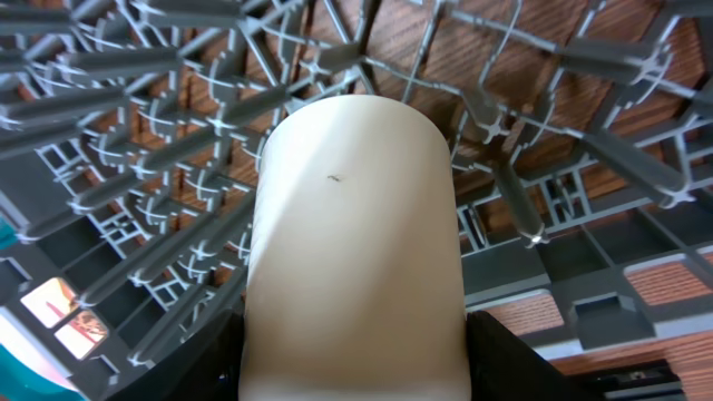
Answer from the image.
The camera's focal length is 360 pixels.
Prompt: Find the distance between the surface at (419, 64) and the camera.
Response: Approximately 20.6 centimetres.

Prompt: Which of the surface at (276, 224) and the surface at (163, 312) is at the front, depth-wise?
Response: The surface at (276, 224).

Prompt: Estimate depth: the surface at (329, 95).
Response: Approximately 22.3 centimetres.

